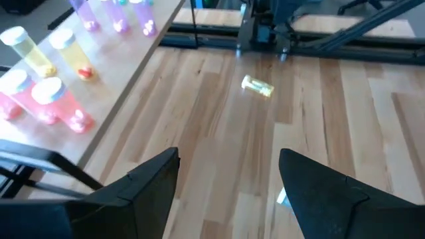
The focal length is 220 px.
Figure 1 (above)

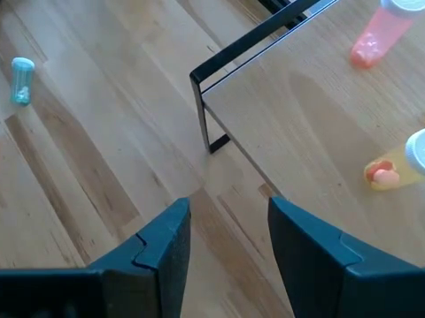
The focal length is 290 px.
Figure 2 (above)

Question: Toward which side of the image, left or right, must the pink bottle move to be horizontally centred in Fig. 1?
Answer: Right.

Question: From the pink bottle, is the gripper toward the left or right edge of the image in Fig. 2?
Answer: Left.

